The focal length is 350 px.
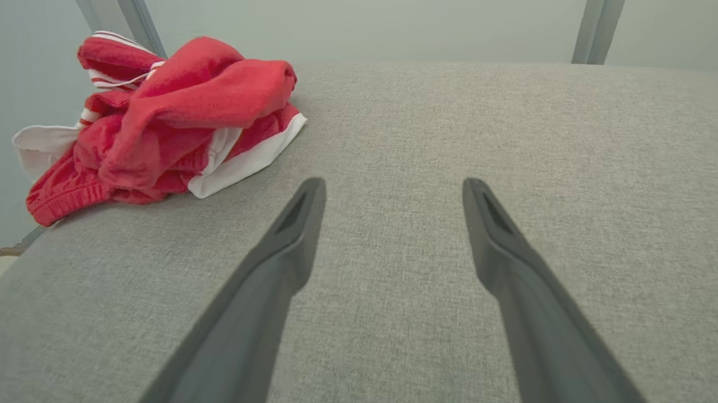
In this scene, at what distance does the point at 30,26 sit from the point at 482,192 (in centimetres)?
88.2

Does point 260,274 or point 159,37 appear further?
point 159,37

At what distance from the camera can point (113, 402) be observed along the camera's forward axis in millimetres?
177

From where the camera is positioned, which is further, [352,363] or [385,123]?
[385,123]

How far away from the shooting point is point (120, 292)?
0.713ft

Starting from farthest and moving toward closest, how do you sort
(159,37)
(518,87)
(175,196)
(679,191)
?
1. (159,37)
2. (518,87)
3. (175,196)
4. (679,191)

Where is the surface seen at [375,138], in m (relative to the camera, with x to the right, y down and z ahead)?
(0.015, -0.054, 0.289)

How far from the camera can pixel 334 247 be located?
0.215 metres

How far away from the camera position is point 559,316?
0.061 m

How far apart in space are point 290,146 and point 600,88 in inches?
12.15

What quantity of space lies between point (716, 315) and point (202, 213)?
0.306 meters

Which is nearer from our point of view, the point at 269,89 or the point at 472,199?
the point at 472,199

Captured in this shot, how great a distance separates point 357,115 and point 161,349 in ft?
0.751

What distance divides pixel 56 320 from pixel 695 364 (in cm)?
33.6

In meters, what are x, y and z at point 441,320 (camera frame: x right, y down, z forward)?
(0.042, 0.060, 0.177)

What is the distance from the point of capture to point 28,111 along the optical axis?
636 mm

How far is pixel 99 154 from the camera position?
0.237 m

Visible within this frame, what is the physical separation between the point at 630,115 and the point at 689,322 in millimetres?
191

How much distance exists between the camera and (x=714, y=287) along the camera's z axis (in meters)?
0.163

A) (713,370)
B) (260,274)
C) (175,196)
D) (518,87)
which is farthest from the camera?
(518,87)

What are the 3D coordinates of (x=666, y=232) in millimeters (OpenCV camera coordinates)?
(181, 19, 188)

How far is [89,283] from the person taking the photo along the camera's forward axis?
22.5 centimetres

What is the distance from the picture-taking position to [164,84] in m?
0.197
